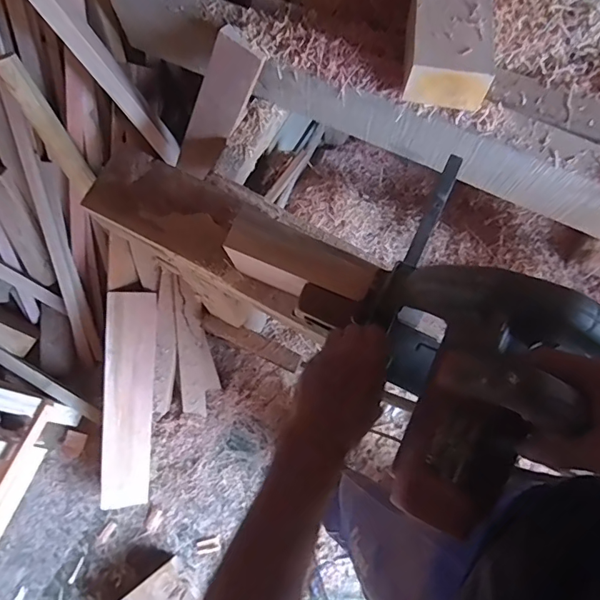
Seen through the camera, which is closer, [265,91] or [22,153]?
[265,91]

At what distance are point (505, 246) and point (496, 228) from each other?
0.076 meters

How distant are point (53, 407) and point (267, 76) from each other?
2.982 feet

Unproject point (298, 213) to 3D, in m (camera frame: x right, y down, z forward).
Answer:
(-0.003, -0.235, 1.270)

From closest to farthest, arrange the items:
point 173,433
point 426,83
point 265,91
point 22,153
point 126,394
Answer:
point 426,83, point 265,91, point 22,153, point 126,394, point 173,433

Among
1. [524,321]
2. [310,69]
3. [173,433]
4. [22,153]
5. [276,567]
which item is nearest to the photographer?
[276,567]

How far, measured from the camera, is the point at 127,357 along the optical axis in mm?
1094

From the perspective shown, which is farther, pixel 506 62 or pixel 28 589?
pixel 28 589

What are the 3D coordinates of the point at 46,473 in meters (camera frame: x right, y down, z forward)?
(-0.658, 0.449, 1.212)

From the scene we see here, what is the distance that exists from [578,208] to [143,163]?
2.184ft

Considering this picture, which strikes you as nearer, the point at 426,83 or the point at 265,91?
the point at 426,83

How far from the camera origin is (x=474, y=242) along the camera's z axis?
1.234 meters

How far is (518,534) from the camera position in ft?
1.113

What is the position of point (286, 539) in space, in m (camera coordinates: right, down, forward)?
(-0.010, 0.177, 0.346)

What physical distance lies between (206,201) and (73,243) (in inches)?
23.38

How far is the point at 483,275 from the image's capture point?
387 mm

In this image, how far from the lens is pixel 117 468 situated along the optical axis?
1.144m

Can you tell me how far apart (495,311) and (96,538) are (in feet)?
3.916

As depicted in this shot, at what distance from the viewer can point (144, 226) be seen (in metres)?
0.661

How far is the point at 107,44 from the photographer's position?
866 millimetres

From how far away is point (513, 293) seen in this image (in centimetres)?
37.9

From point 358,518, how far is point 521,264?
0.817 metres

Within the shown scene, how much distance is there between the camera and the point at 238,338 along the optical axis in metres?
1.048
